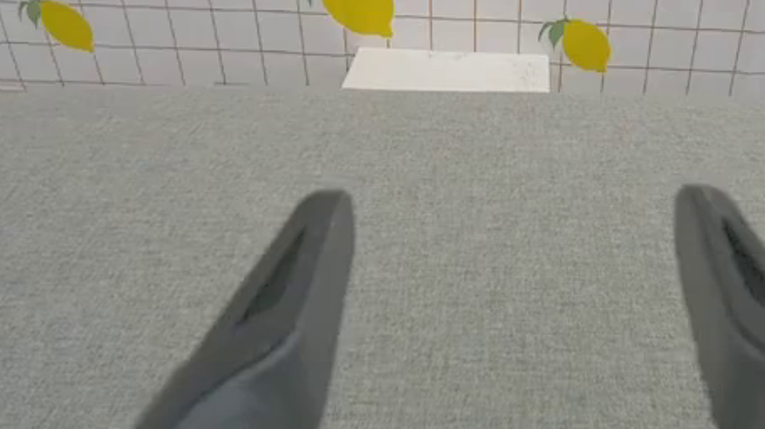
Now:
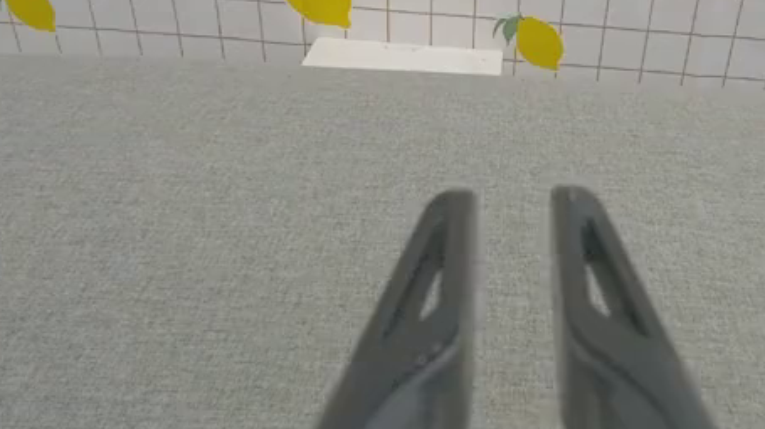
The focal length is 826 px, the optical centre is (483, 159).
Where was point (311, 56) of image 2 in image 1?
[360, 69]
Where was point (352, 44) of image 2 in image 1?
[395, 54]
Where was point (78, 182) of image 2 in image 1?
[182, 234]
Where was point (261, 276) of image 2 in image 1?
[397, 336]
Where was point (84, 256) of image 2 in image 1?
[205, 319]
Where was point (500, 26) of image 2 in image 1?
[546, 30]
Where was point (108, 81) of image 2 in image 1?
[191, 118]
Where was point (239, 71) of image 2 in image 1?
[324, 102]
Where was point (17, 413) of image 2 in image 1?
out of view
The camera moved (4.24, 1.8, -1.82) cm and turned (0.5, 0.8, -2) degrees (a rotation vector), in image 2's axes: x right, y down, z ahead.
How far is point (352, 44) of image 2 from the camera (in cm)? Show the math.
In image 1: (395, 54)
Lens distortion: small
With the camera's turn undone = (395, 54) rotated by (-0.5, -0.8, 2) degrees = (387, 58)
Disparity in x = 387 - 352 = 35 px
Pixels from centre = 387 - 483 = -96 px
Depth = (focal length * move right - pixels from centre * move ahead) / disparity = (826 * 4.24 - (-96) * (-1.82)) / 35 = (3502.24 - 174.72) / 35 = 3327.52 / 35 = 95.1 cm
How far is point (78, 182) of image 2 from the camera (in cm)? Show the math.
In image 1: (182, 234)
Lens distortion: small
With the camera's turn undone = (182, 234) rotated by (-0.5, -0.8, 2) degrees = (166, 231)
Disparity in x = 166 - 78 = 88 px
Pixels from centre = 166 - 483 = -317 px
Depth = (focal length * move right - pixels from centre * move ahead) / disparity = (826 * 4.24 - (-317) * (-1.82)) / 88 = (3502.24 - 576.94) / 88 = 2925.3 / 88 = 33.2 cm
